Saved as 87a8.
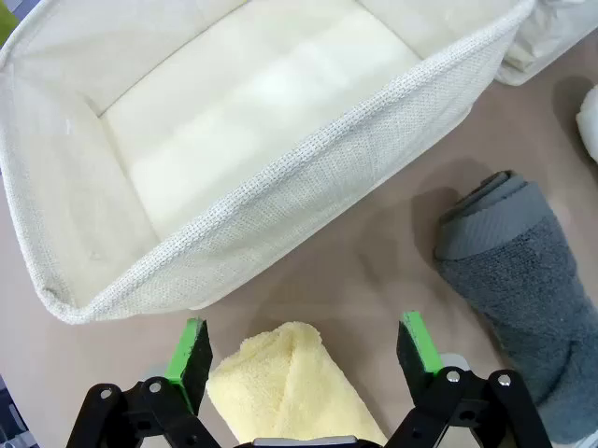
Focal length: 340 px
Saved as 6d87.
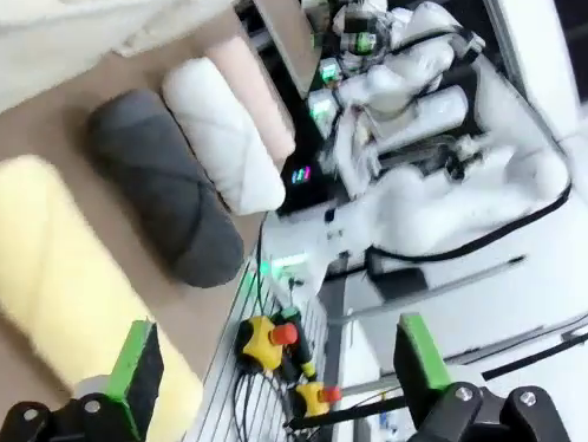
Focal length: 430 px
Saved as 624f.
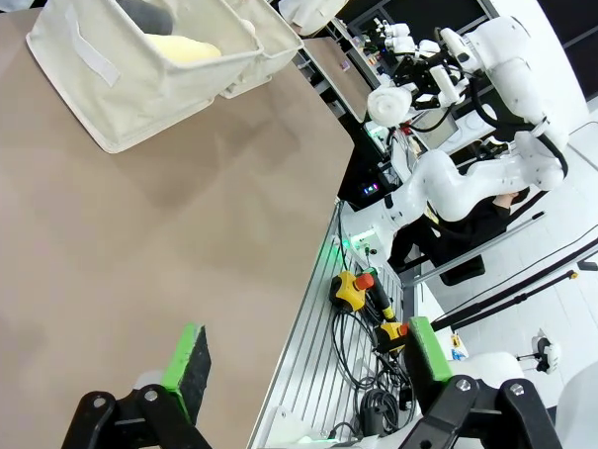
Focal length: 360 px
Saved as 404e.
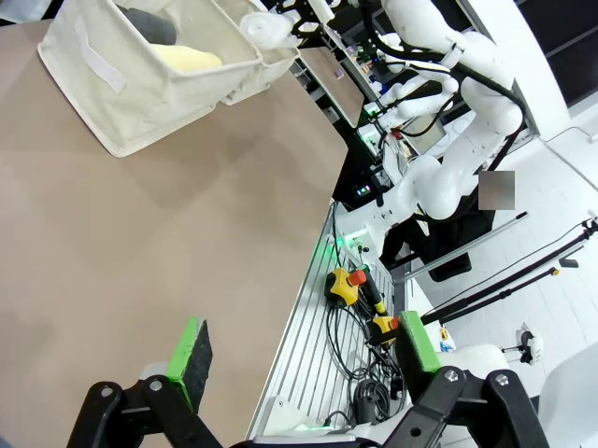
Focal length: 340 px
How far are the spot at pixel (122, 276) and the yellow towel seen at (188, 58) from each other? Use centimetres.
33.1 centimeters
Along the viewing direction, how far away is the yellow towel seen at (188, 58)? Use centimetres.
44.2 centimeters
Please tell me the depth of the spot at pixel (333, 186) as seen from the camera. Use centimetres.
86.9 centimeters
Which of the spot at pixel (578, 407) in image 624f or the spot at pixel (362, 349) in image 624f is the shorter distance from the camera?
the spot at pixel (578, 407) in image 624f
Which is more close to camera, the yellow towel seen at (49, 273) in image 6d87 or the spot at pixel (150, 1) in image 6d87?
the yellow towel seen at (49, 273) in image 6d87
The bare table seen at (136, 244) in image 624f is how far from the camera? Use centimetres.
34.6 centimeters
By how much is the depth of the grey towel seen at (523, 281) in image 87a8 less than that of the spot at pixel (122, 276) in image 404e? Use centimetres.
14.9 centimeters
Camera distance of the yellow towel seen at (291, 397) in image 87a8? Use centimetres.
16.6 centimeters
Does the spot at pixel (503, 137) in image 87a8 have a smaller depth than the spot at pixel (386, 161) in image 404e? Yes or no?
yes
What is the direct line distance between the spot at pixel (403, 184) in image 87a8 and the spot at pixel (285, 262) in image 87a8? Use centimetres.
10.4 centimeters
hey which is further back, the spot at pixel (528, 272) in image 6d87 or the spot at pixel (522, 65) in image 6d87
the spot at pixel (522, 65) in image 6d87
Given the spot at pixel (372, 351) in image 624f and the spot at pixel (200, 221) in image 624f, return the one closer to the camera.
the spot at pixel (200, 221) in image 624f
